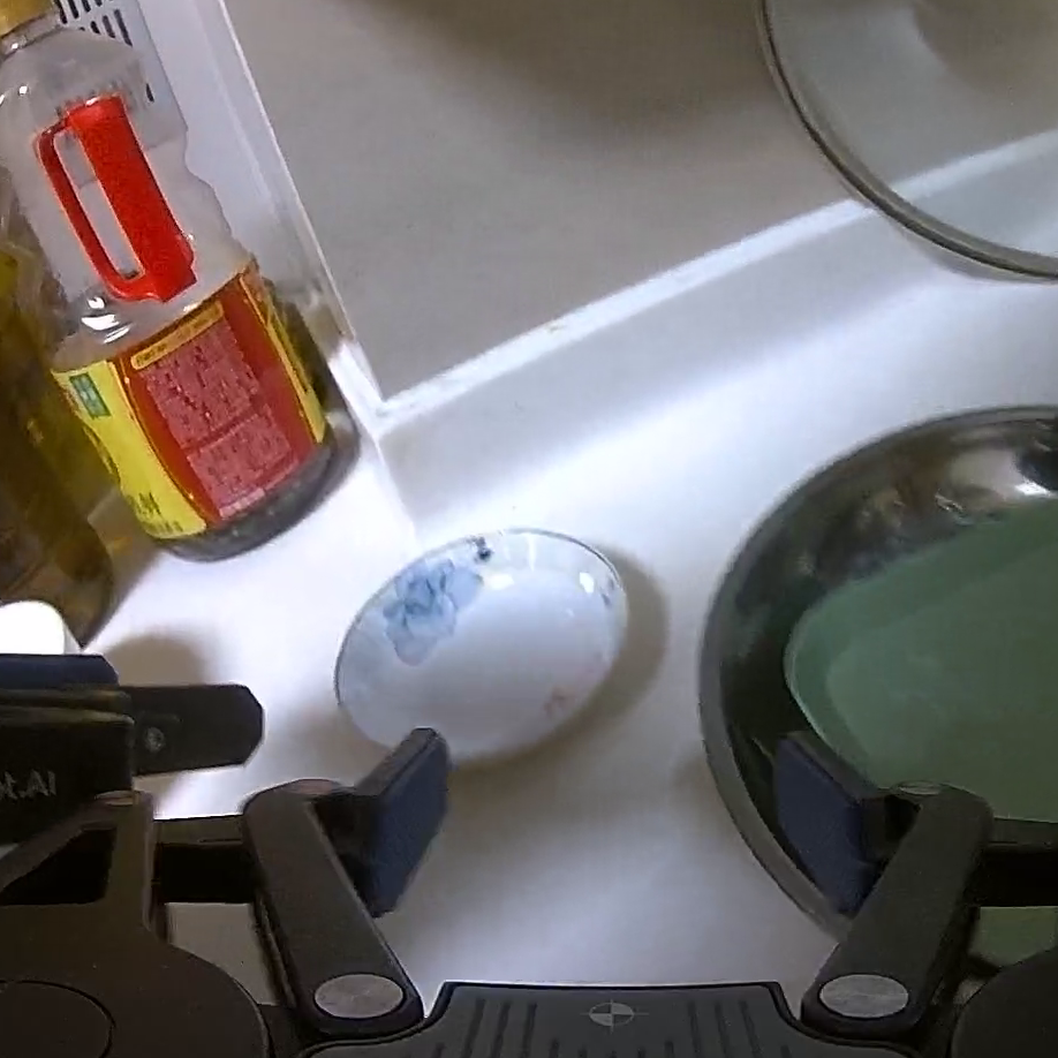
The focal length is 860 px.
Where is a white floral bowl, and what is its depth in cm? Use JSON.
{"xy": [486, 641], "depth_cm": 30.5}
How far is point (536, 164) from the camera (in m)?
0.32
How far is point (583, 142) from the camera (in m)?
0.32
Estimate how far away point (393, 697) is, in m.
0.29
